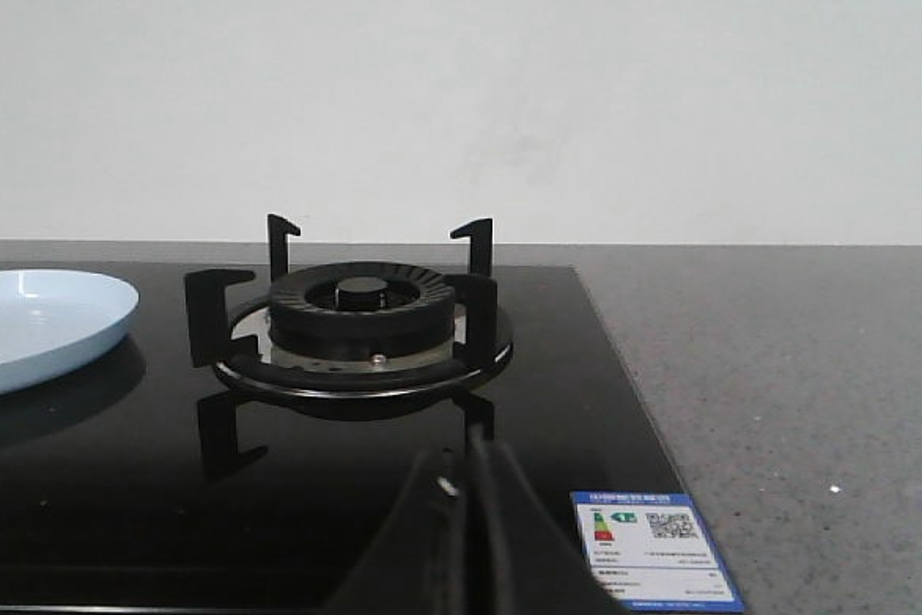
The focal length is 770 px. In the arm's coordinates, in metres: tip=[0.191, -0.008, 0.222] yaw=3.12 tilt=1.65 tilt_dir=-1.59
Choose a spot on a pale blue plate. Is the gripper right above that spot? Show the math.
Pale blue plate: pixel (22, 329)
Spot straight below the gripper: below the picture
Gap right in the picture ≈ -0.264 m
Gap up in the picture ≈ 0.339 m
Picture right, in the arm's axes = (cos(yaw), sin(yaw)) = (cos(3.12), sin(3.12)) = (-1.000, 0.022)
Picture up, in the arm's axes = (-sin(yaw), cos(yaw)) = (-0.022, -1.000)
Move = gap right · picture right + gap up · picture up = -0.264 · (-1.000, 0.022) + 0.339 · (-0.022, -1.000) = (0.257, -0.345) m
Target = tip + move = (0.191, -0.008) + (0.257, -0.345) = (0.448, -0.353) m
Length of the move = √(0.257² + (-0.345)²) = 0.430 m
Lined up (within 0.02 m)? 0.430 ≥ 0.02, so no
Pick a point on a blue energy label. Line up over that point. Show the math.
Blue energy label: pixel (652, 541)
Spot straight below the gripper: below the picture
Gap right in the picture ≈ 0.063 m
Gap up in the picture ≈ 0.134 m
Picture right, in the arm's axes = (cos(yaw), sin(yaw)) = (cos(3.12), sin(3.12)) = (-1.000, 0.022)
Picture up, in the arm's axes = (-sin(yaw), cos(yaw)) = (-0.022, -1.000)
Move = gap right · picture right + gap up · picture up = 0.063 · (-1.000, 0.022) + 0.134 · (-0.022, -1.000) = (-0.066, -0.133) m
Target = tip + move = (0.191, -0.008) + (-0.066, -0.133) = (0.125, -0.141) m
Length of the move = √((-0.066)² + (-0.133)²) = 0.148 m
Lined up to begin with (within 0.02 m)? 0.148 ≥ 0.02, so no
